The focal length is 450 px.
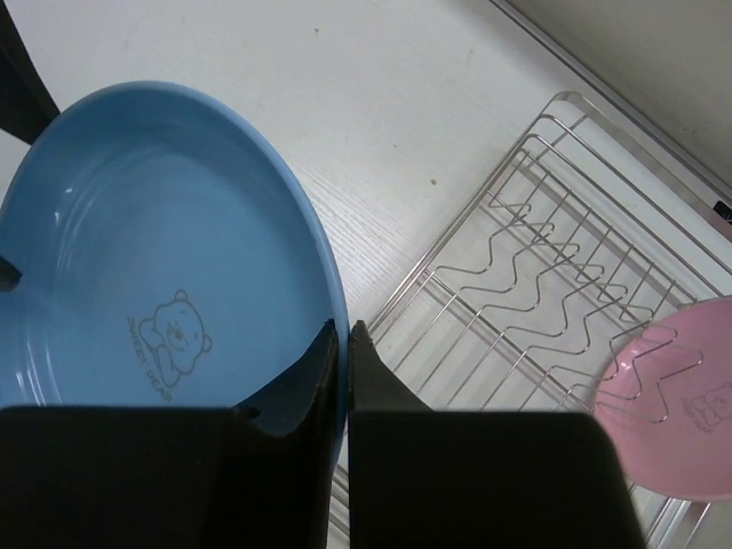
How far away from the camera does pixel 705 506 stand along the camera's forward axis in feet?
1.609

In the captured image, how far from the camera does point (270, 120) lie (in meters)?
0.459

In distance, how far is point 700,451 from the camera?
345mm

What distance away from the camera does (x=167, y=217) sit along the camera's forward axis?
193mm

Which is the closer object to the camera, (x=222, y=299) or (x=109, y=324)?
(x=222, y=299)

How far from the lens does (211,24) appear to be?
46.2 centimetres

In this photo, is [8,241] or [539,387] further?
[539,387]

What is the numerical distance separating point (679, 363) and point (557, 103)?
0.302 m

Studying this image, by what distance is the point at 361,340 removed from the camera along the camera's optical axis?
0.398ft

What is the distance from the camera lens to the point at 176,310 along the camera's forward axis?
19.3 centimetres

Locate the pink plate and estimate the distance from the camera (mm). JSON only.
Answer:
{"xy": [675, 400], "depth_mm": 389}

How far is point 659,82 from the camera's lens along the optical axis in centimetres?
48.9

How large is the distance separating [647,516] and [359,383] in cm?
54.6

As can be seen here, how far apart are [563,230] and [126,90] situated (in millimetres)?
439

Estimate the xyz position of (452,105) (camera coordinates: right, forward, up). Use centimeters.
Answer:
(9.4, 48.7, 19.2)

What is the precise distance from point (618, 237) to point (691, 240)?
92 mm

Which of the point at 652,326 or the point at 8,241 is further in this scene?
the point at 652,326

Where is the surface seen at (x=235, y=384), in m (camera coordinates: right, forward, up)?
(-0.053, 0.181, -0.042)
